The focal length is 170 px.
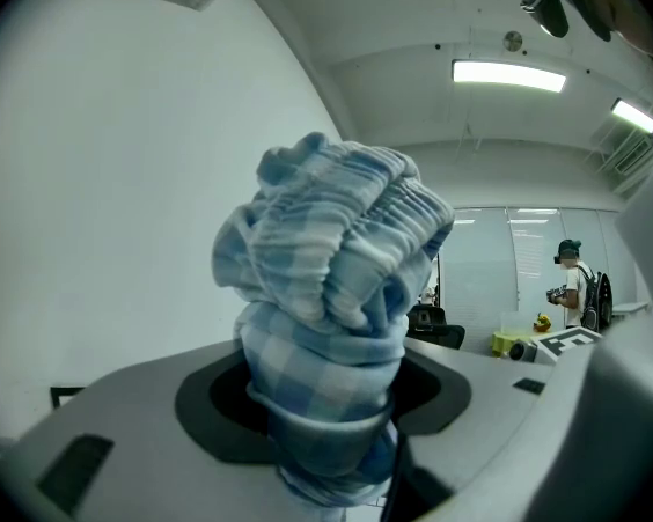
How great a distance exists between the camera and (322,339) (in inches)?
2.72

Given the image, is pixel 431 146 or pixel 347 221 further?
pixel 431 146

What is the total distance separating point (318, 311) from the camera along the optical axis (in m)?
0.066

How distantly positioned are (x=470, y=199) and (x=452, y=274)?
112.2 centimetres

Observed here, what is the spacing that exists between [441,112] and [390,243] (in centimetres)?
296.2

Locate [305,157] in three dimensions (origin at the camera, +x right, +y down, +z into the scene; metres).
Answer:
(-0.011, -0.051, 0.077)

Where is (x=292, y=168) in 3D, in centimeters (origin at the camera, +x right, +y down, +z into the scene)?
(-1.7, -4.5, 7.7)

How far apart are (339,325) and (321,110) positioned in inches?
56.37

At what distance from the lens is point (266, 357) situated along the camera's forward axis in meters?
0.073

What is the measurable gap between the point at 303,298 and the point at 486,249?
294.1cm

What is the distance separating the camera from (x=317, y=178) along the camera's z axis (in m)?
0.072

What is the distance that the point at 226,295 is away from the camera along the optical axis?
0.456 meters

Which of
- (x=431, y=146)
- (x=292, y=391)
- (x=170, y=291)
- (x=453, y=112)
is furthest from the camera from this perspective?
(x=431, y=146)

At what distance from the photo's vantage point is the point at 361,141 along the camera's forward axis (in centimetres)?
243.2

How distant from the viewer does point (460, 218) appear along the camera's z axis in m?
2.142

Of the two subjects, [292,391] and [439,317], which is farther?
[439,317]

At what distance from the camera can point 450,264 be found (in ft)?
7.195

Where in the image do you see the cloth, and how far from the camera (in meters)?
(336,284), 0.066 meters
